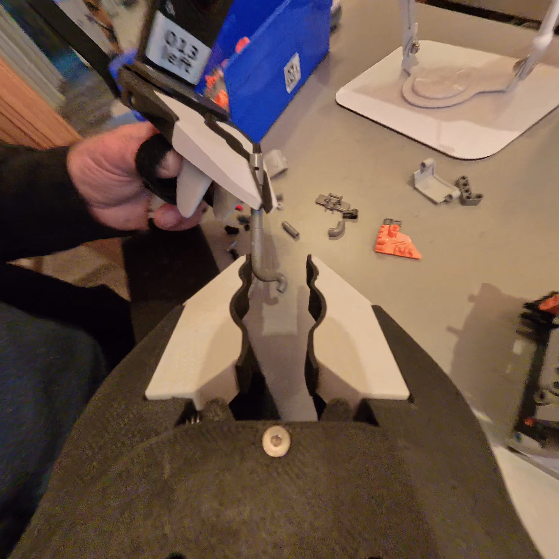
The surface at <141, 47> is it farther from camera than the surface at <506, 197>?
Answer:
no
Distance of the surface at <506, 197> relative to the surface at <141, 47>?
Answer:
0.327m
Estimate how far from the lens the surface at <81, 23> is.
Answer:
3.134m
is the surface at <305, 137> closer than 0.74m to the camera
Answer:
yes
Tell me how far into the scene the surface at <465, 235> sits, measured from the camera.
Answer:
0.209m
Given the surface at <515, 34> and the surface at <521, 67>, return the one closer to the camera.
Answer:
the surface at <521, 67>
